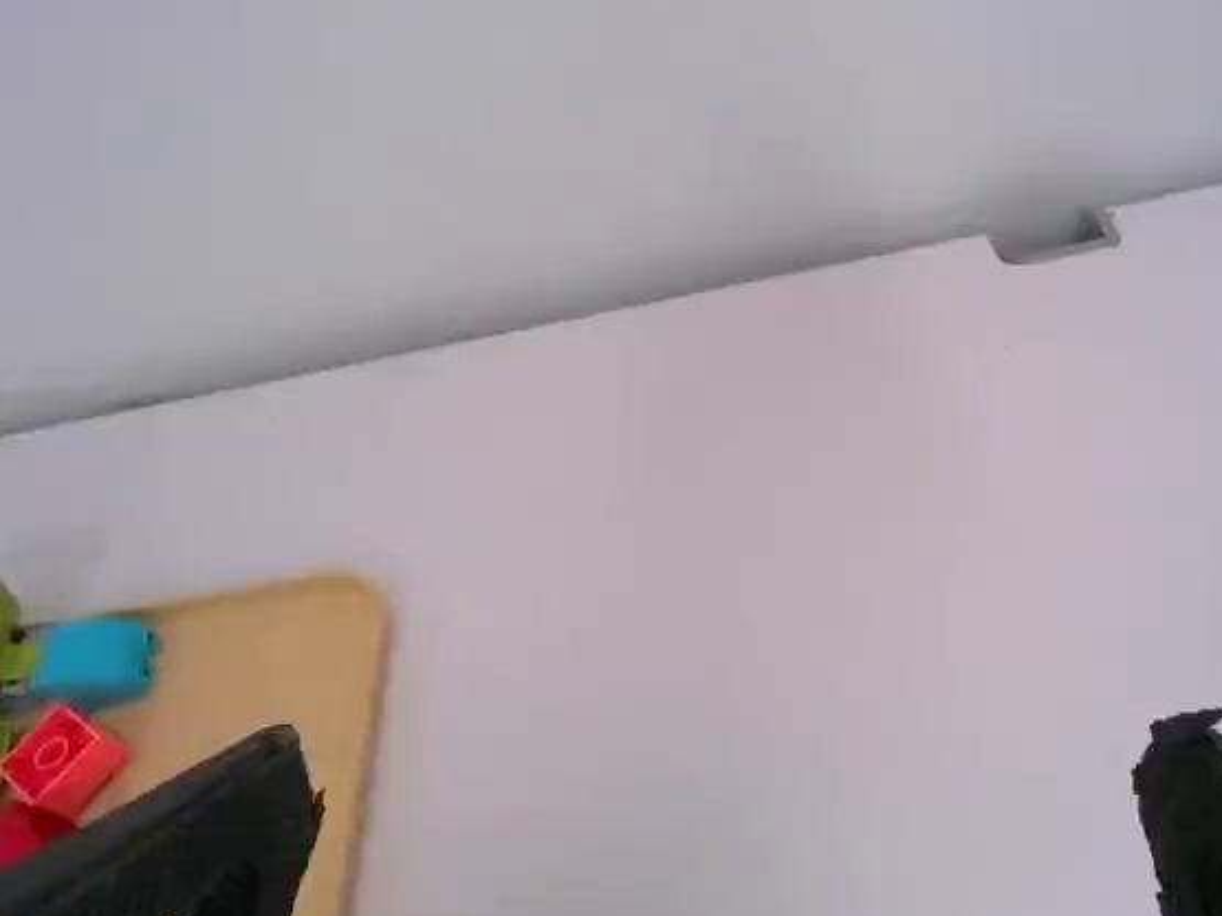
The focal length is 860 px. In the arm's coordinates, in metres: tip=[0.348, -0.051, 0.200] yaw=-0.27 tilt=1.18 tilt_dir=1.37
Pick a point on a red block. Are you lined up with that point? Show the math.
Red block: at (67, 758)
Spot straight below the gripper: below the picture
Gap right in the picture ≈ -0.309 m
Gap up in the picture ≈ 0.100 m
Picture right, in the arm's axes = (cos(yaw), sin(yaw)) = (cos(-0.27), sin(-0.27)) = (0.964, -0.267)
Picture up, in the arm's axes = (-sin(yaw), cos(yaw)) = (0.267, 0.964)
Move = gap right × picture right + gap up × picture up = -0.309 × (0.964, -0.267) + 0.100 × (0.267, 0.964) = (-0.271, 0.179) m
New position = tip + move = (0.348, -0.051) + (-0.271, 0.179) = (0.077, 0.128) m
Distance to move = √((-0.271)² + 0.179²) = 0.325 m
Lined up (within 0.02 m)? 0.325 ≥ 0.02, so no
